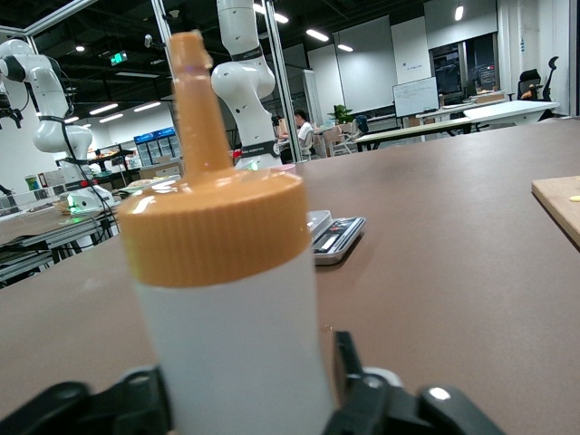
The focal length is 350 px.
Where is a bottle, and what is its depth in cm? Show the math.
Pixel: (227, 299)
Opposite edges: (125, 250), (307, 226)
Span in the image = sqrt((307 - 125)^2 + (250 - 226)^2) = 184 px
Real span ≈ 5.4 cm
Depth = focal length * real span / span in the image = 350 * 5.4 / 184 = 10.3 cm
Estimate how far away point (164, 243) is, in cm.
9.3
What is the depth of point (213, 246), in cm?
9.3
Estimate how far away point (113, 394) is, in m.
0.11
